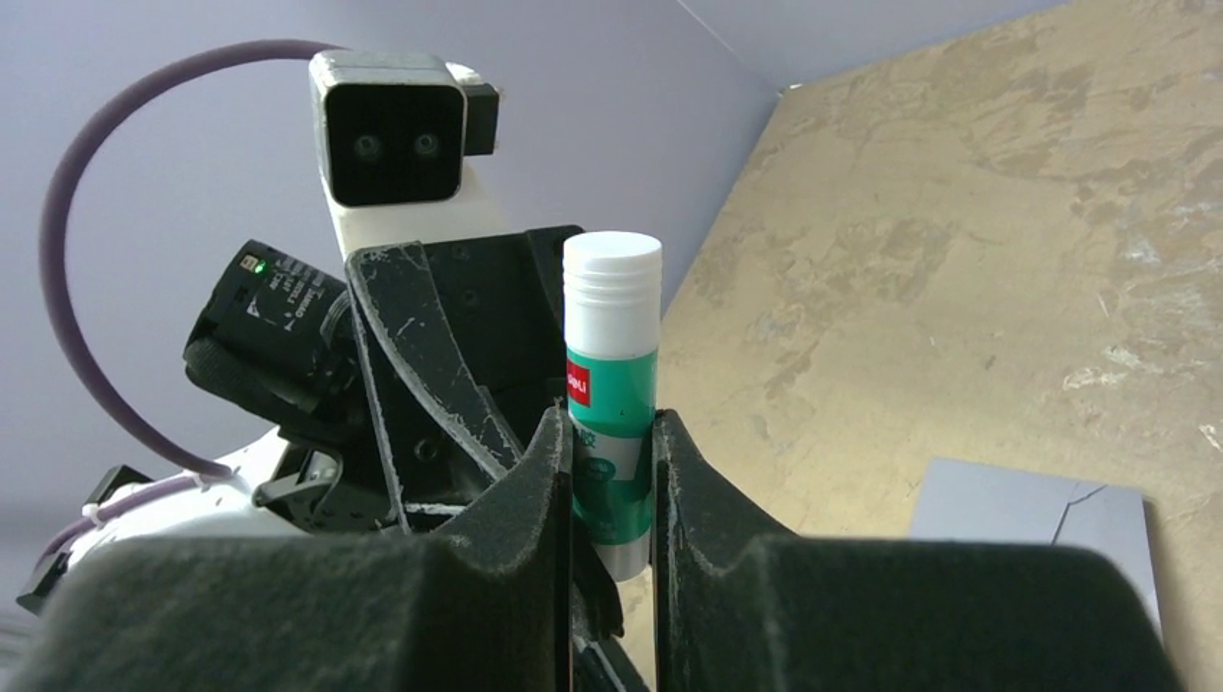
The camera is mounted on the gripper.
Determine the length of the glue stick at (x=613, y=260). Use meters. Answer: At full length, the glue stick at (x=613, y=260) measures close to 0.079 m.
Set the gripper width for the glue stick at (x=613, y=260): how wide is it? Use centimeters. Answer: For the glue stick at (x=613, y=260), the width is 1.8 cm.
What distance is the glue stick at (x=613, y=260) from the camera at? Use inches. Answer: The distance between the lens and the glue stick at (x=613, y=260) is 4.7 in.
